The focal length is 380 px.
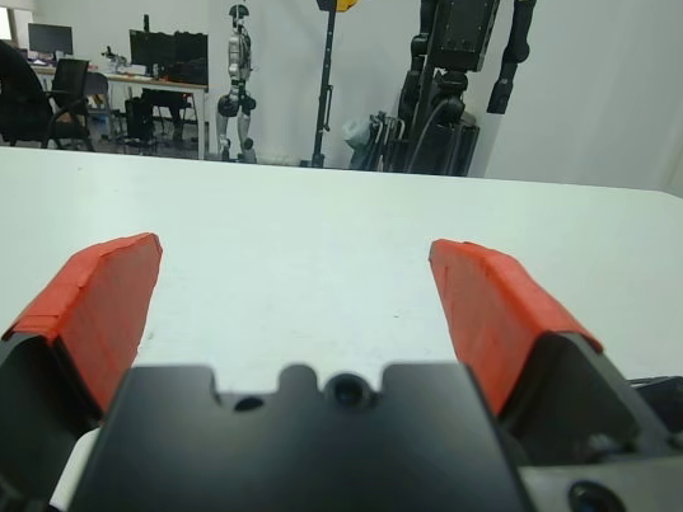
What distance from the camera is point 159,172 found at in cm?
45.8

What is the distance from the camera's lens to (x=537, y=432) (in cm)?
8.2

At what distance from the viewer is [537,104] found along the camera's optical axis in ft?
7.918

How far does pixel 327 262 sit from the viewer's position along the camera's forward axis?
0.303 metres

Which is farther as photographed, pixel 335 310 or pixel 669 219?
pixel 669 219

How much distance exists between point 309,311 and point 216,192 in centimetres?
23.8

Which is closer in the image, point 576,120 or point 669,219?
point 669,219

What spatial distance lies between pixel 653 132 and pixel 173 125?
3.463 m

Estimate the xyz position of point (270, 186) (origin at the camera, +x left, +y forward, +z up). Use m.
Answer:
(0.086, 0.462, 0.084)

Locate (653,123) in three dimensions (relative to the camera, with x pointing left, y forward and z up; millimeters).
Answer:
(-1806, 2448, 764)

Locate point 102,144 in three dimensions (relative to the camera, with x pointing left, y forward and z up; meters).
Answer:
(1.952, 3.001, 0.920)

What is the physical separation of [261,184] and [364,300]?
260 mm

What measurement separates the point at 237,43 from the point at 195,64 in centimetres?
61.4

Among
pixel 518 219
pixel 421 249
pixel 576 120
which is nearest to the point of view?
pixel 421 249

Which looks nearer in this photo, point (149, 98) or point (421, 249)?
point (421, 249)

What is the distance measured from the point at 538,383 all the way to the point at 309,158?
3.340 metres

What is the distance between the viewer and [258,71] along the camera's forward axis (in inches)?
119.39

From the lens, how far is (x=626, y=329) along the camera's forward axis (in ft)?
0.929

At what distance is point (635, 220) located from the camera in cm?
54.4

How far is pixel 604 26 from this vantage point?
88.60 inches

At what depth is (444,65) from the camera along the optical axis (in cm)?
178.7

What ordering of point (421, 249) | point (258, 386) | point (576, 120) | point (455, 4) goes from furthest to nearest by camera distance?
1. point (576, 120)
2. point (455, 4)
3. point (421, 249)
4. point (258, 386)

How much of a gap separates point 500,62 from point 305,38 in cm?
159.8
